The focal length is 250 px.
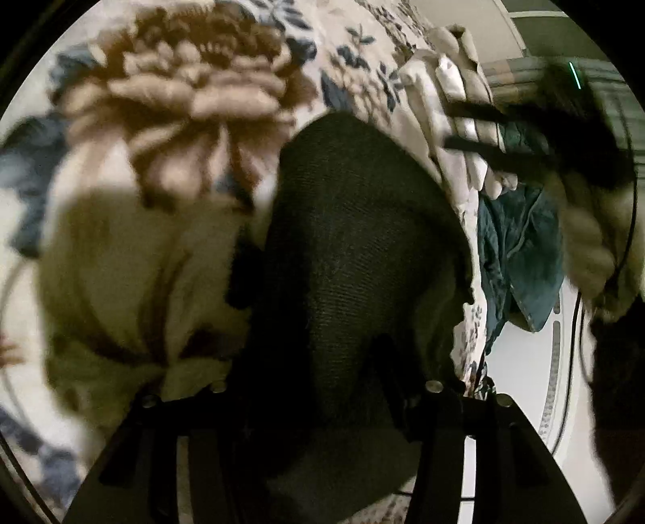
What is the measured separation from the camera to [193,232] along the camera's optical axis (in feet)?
0.31

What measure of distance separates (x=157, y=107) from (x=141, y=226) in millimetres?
56

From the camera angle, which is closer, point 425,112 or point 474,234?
point 425,112

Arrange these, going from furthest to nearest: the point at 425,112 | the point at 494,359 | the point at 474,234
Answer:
the point at 494,359
the point at 474,234
the point at 425,112

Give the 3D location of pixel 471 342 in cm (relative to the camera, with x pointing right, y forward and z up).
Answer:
(35.7, 50.7, -17.0)

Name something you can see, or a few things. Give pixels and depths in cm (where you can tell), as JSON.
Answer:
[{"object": "floral bedspread", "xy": [193, 93], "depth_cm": 8.6}, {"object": "teal garment", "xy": [519, 250], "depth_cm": 64.4}, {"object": "dark knitted garment", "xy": [354, 250]}]

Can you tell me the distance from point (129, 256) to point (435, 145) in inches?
15.63

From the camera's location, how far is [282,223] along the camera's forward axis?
0.12 meters

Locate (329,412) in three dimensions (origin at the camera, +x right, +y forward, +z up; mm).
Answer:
(3, 102, -65)

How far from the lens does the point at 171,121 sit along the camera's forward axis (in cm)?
8.1

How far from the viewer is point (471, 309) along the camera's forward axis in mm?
485

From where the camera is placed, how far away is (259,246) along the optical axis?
0.388ft

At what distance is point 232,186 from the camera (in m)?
0.11

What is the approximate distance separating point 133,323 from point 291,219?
0.08 m

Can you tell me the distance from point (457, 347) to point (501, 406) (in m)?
0.41

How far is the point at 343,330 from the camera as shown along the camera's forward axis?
0.363ft

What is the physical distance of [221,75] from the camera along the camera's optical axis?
0.310 ft

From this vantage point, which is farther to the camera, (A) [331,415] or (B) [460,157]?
(B) [460,157]
